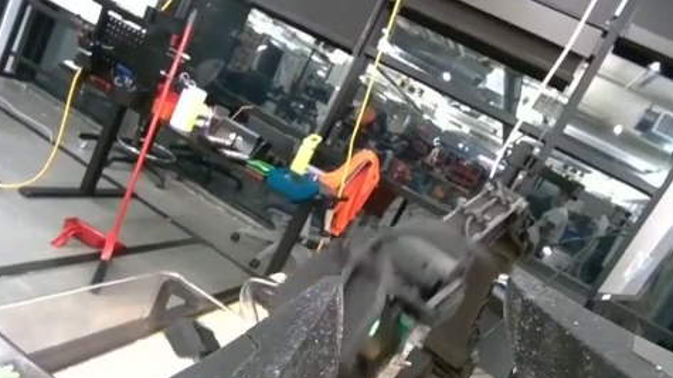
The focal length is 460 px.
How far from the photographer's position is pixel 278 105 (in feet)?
12.31

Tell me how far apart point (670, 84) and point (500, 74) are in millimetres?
1171

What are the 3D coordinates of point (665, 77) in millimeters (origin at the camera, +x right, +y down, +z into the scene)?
(2307, -791, 3039)

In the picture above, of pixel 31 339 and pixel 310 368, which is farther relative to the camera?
pixel 31 339

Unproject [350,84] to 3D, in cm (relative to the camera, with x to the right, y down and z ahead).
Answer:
(11.7, -79.6, 355.8)

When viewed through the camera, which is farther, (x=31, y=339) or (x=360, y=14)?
(x=360, y=14)

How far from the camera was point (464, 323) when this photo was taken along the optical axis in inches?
25.95

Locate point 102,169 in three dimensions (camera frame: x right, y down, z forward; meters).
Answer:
(-1.451, -0.118, 3.013)

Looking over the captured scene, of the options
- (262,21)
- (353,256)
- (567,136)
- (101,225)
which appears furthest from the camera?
(262,21)

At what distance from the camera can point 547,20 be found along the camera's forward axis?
3.13 meters

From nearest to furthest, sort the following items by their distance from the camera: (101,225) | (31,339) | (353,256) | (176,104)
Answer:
(353,256)
(31,339)
(176,104)
(101,225)

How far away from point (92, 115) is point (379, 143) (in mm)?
2234

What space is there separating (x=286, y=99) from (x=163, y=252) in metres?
1.59

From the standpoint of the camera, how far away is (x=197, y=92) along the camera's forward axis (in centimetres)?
237.2

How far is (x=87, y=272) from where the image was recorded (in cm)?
221.2

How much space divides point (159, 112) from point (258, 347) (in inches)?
96.06

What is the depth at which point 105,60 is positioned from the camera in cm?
240.2

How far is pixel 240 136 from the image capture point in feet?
7.91

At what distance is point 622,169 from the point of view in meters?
3.16

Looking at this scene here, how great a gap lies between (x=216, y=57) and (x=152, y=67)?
1594 mm

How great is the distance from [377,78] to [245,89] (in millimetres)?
1065

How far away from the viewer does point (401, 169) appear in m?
3.59

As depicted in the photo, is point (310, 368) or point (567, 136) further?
point (567, 136)
